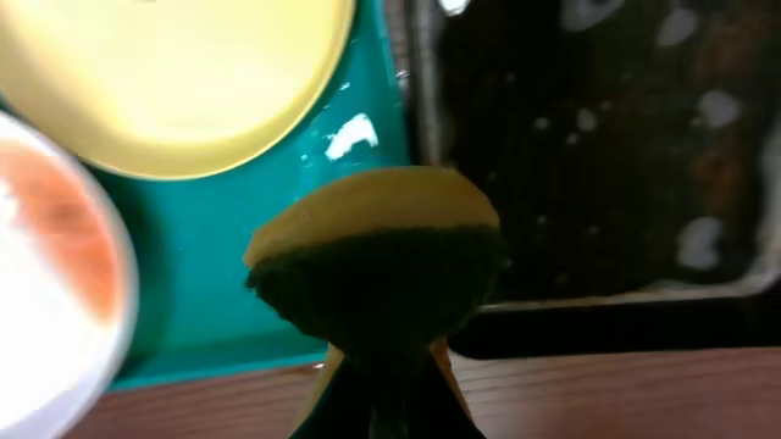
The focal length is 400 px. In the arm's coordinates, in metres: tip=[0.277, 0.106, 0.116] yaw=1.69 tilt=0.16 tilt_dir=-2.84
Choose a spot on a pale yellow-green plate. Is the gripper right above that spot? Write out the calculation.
Pale yellow-green plate: at (166, 84)
Going straight down, the gripper lands at: (394, 223)
Error right in the picture ≈ -0.114 m
Error up in the picture ≈ 0.070 m
Picture right, in the arm's axes = (cos(yaw), sin(yaw)) = (cos(1.69), sin(1.69)) = (-0.119, 0.993)
Picture up, in the arm's axes = (-sin(yaw), cos(yaw)) = (-0.993, -0.119)
Move = error right · picture right + error up · picture up = -0.114 · (-0.119, 0.993) + 0.070 · (-0.993, -0.119) = (-0.056, -0.122) m
Goal = tip + move = (0.277, 0.106) + (-0.056, -0.122) = (0.221, -0.016) m
Length of the move = √((-0.056)² + (-0.122)²) = 0.134 m
Lined up (within 0.02 m)? 0.134 ≥ 0.02, so no
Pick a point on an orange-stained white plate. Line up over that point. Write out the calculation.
Orange-stained white plate: at (68, 294)
Going straight down, the gripper lands at: (394, 223)
Error right in the picture ≈ -0.184 m
Error up in the picture ≈ -0.043 m
Picture right, in the arm's axes = (cos(yaw), sin(yaw)) = (cos(1.69), sin(1.69)) = (-0.119, 0.993)
Picture up, in the arm's axes = (-sin(yaw), cos(yaw)) = (-0.993, -0.119)
Move = error right · picture right + error up · picture up = -0.184 · (-0.119, 0.993) + (-0.043) · (-0.993, -0.119) = (0.065, -0.178) m
Goal = tip + move = (0.277, 0.106) + (0.065, -0.178) = (0.342, -0.072) m
Length of the move = √(0.065² + (-0.178)²) = 0.189 m
Lined up before moving (within 0.02 m)? 0.189 ≥ 0.02, so no
